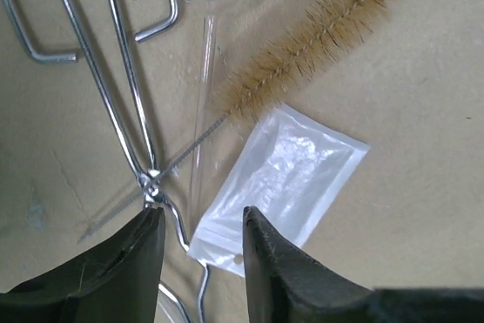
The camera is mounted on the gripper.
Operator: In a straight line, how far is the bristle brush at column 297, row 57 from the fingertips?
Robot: about 9cm
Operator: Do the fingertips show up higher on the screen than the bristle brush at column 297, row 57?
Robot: no
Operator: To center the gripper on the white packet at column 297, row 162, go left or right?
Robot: right
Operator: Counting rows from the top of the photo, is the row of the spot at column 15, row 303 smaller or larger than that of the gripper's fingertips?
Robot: larger
